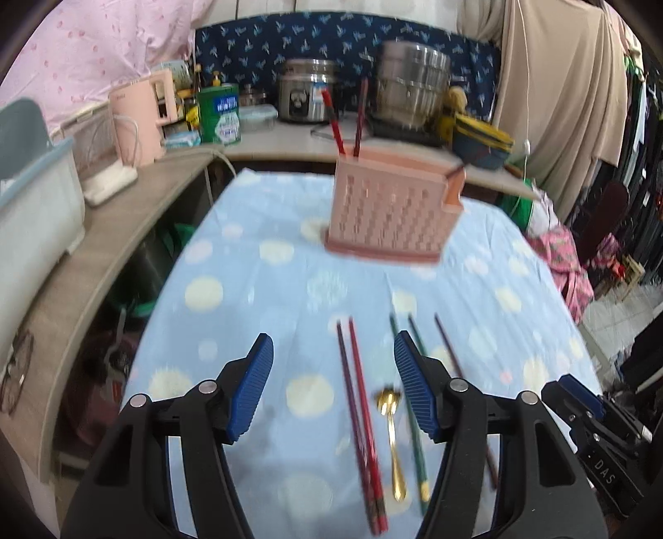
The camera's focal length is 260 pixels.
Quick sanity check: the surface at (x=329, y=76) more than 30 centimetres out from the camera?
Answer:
yes
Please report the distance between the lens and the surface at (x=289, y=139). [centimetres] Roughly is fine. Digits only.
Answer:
70
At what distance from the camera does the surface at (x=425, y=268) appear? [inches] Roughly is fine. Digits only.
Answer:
15
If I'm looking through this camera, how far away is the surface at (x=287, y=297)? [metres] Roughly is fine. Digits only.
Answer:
0.31
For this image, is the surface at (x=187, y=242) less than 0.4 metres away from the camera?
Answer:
no
